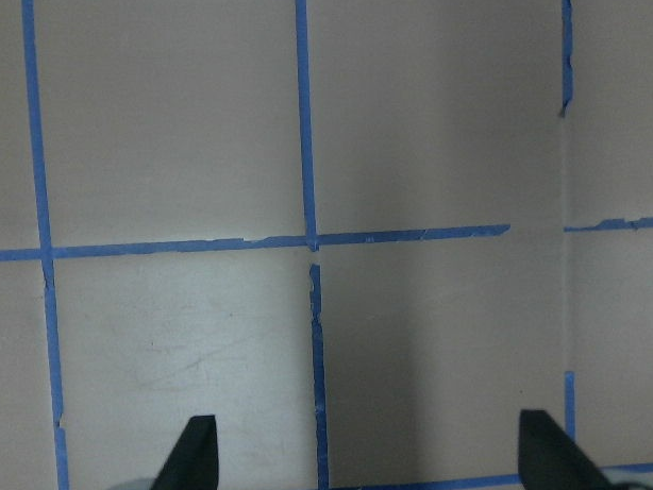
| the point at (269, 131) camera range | 451 mm |
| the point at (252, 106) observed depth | 449 mm |
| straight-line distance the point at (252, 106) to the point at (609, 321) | 396 mm |
